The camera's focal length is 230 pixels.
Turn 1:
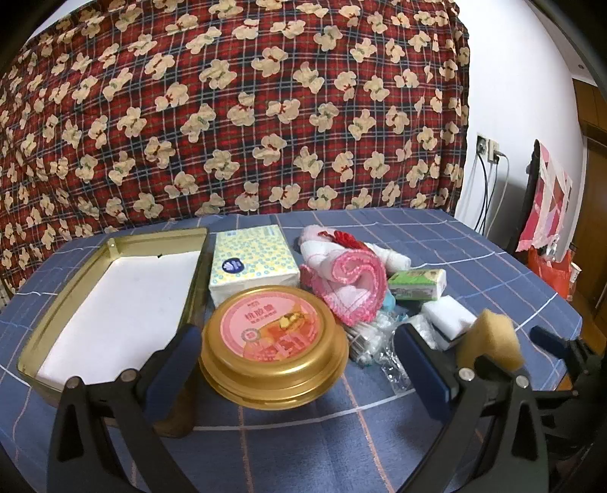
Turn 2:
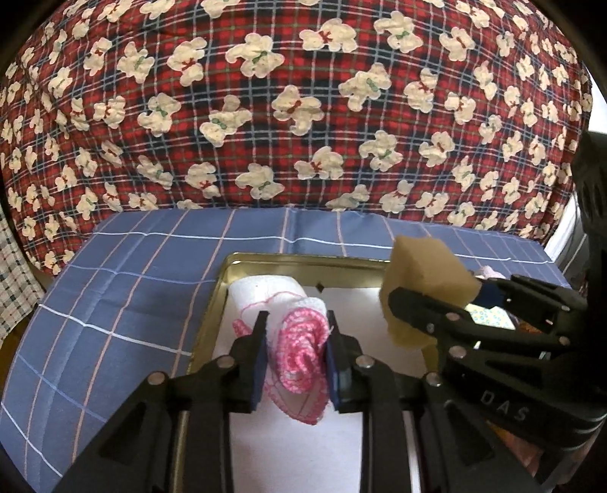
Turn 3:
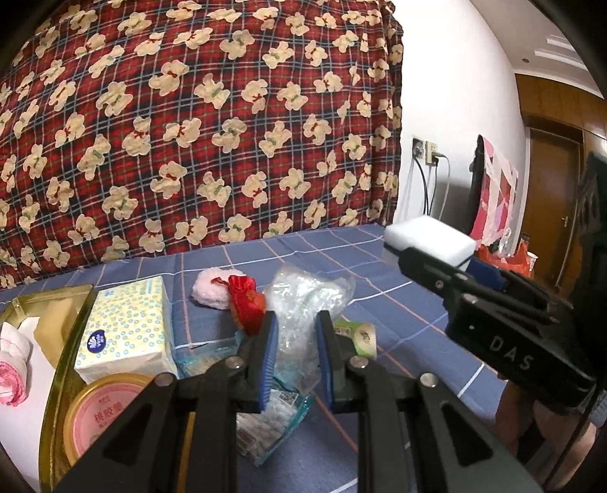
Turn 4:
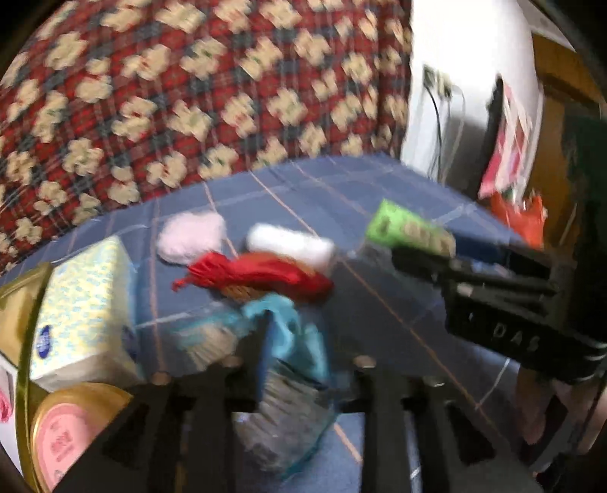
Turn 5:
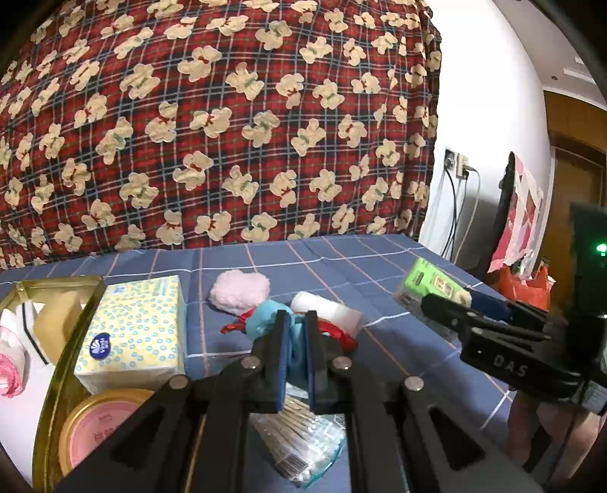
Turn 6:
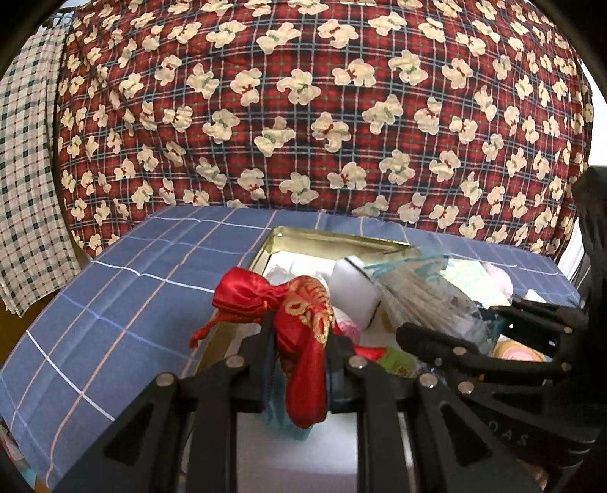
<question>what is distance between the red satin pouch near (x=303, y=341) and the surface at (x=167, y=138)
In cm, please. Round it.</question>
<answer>51</answer>
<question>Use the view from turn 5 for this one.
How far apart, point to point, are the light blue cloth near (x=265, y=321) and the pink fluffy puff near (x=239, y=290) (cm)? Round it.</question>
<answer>15</answer>
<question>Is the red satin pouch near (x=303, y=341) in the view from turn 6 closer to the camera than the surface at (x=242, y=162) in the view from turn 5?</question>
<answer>Yes.</answer>
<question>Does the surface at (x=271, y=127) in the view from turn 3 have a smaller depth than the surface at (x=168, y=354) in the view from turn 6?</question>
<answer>No.</answer>
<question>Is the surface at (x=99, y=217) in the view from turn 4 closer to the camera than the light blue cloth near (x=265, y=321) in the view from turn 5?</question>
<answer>No.</answer>
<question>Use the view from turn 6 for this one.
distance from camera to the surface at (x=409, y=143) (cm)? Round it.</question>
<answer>36</answer>
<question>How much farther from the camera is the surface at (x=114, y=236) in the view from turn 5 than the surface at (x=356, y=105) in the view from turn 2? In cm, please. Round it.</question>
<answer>8</answer>
